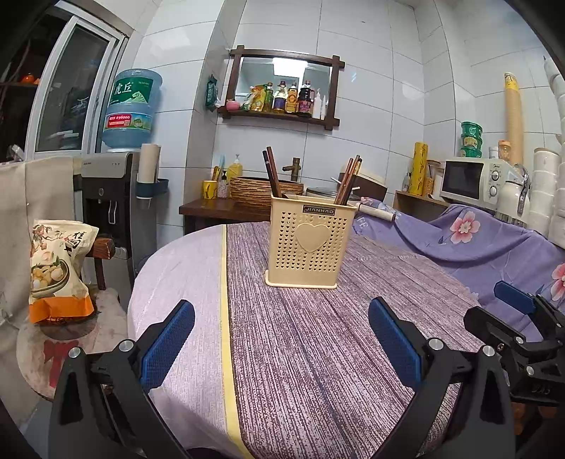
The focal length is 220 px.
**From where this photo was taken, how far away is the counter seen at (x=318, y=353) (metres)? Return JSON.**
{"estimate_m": 0.230}

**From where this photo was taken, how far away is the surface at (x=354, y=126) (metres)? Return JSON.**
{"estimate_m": 1.258}

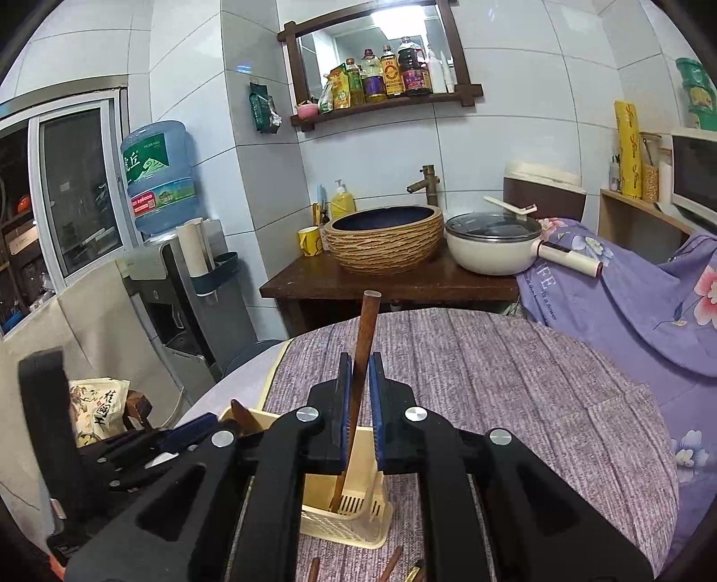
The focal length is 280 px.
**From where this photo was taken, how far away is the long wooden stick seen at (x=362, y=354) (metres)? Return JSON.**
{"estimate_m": 0.122}

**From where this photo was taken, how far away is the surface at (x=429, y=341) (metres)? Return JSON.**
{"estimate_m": 0.493}

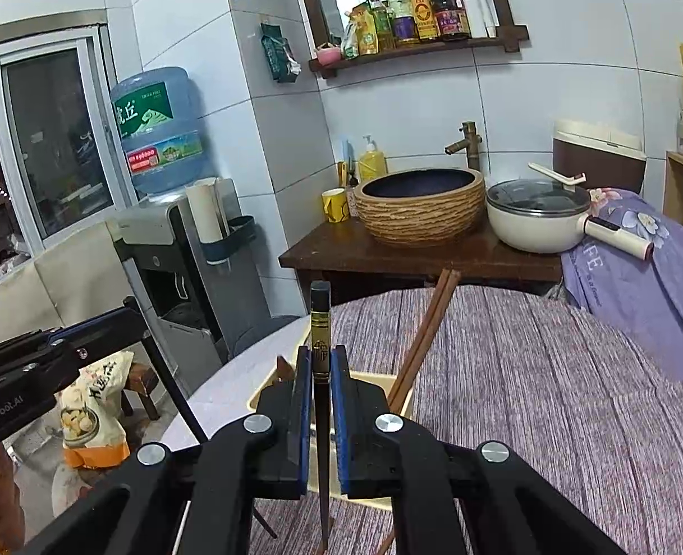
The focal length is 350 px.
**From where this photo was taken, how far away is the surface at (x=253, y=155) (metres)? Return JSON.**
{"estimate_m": 0.977}

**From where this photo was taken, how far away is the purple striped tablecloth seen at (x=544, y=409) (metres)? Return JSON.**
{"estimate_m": 0.377}

